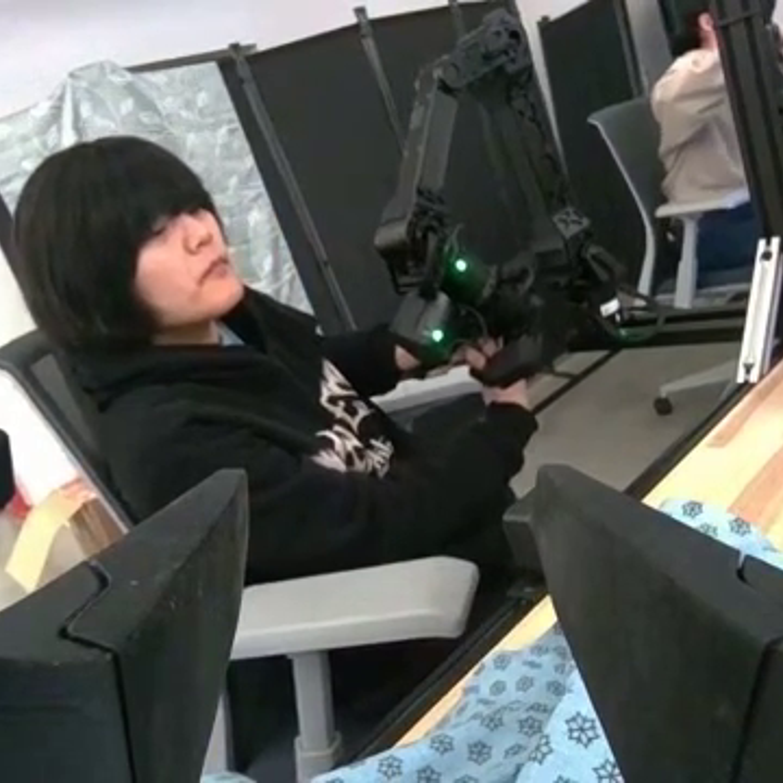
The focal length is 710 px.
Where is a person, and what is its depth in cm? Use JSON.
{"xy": [212, 392], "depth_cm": 63.3}
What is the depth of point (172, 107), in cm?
243.0
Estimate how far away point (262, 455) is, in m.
0.577
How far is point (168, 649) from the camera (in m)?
0.073
